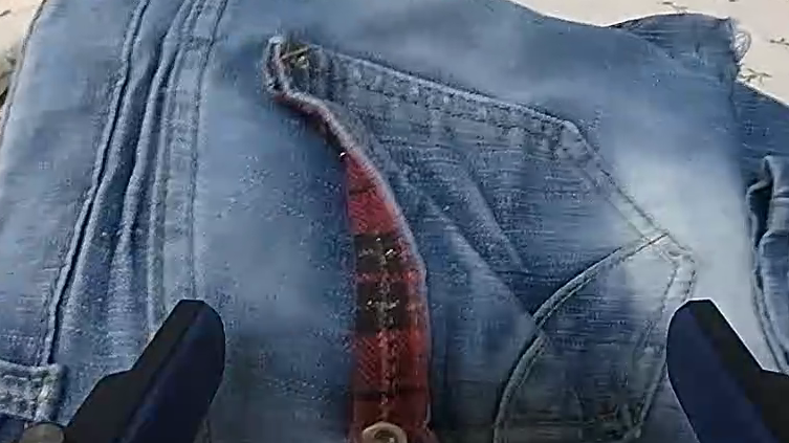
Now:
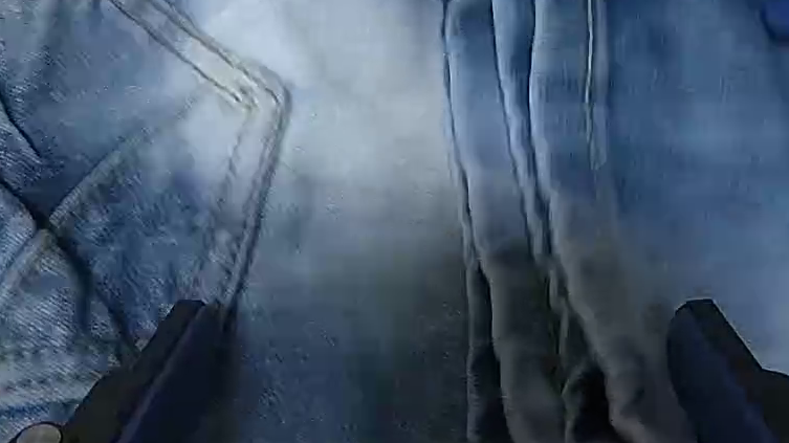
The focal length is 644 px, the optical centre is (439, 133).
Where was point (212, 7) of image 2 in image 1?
[633, 178]
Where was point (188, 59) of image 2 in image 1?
[624, 216]
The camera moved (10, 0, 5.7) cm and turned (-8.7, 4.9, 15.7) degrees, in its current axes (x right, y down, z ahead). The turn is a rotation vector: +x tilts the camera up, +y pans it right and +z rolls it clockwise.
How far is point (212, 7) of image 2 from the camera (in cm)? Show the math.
Match in image 1: (633, 178)
Lens distortion: too large to triangulate
Depth ~ 14.9 cm
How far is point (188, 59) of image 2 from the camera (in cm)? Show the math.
Match in image 1: (624, 216)
Lens distortion: too large to triangulate
Depth ~ 14.2 cm
